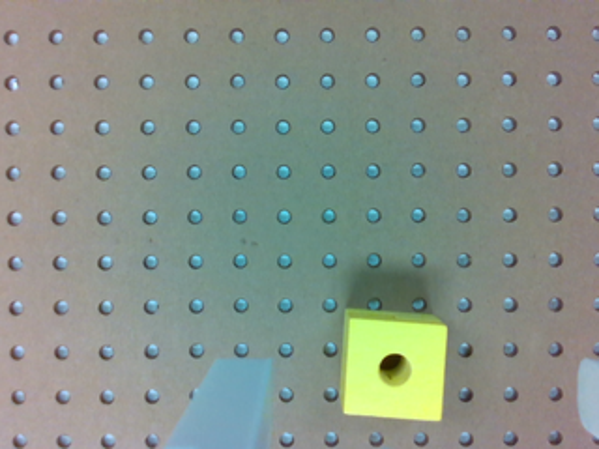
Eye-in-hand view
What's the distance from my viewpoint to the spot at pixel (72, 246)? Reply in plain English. It's about 325 millimeters away.
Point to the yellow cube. (394, 363)
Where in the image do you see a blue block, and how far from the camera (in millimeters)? I'd need a view that shows the blue block, and this one doesn't.
